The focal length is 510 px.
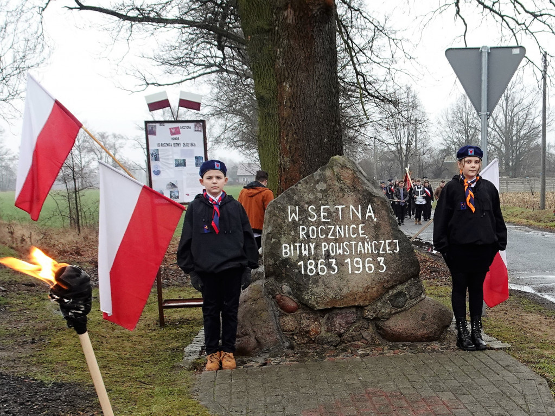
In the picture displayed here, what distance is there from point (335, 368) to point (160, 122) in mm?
3850

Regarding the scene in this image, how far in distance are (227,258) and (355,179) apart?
61.1 inches

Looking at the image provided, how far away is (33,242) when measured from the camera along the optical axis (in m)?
11.9

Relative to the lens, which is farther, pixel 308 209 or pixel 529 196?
pixel 529 196

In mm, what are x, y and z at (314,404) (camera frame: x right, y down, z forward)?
(259, 1377, 3555)

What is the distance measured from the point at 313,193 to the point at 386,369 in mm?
1727

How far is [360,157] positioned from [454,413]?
30.5m

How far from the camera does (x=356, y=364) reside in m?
4.30

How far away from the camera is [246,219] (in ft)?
14.6

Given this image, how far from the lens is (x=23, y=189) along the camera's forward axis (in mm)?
4263

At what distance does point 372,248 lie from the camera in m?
4.86

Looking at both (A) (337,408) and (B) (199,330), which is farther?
(B) (199,330)

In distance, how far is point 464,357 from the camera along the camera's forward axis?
4.36m

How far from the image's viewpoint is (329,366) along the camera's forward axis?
14.1 feet

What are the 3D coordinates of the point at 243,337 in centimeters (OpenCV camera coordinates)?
(-31, 119, 465)

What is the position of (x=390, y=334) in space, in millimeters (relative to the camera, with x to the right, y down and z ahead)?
(1061, 1194, 4765)

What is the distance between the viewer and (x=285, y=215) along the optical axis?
4844 millimetres

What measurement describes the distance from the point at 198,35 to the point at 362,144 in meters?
11.0

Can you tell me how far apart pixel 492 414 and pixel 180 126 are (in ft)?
15.9

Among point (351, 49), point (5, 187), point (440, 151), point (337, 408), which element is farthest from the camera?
point (440, 151)

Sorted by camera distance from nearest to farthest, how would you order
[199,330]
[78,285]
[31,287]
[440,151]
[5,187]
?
[78,285] → [199,330] → [31,287] → [5,187] → [440,151]

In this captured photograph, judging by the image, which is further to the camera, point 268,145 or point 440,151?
point 440,151

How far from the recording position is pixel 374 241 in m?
4.87
